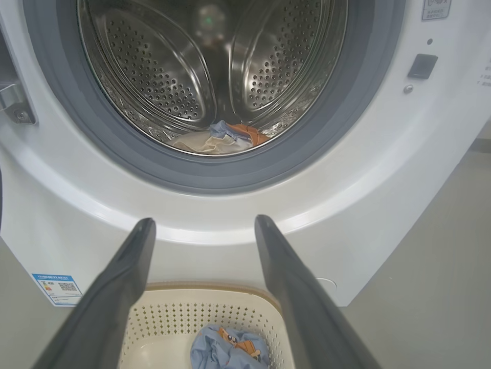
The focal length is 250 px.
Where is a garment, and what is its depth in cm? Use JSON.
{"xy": [226, 349], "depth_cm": 37.6}
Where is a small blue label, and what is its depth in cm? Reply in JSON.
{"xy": [59, 286], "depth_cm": 43.7}
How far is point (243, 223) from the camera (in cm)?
36.8
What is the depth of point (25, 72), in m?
0.239
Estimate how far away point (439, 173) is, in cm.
29.6
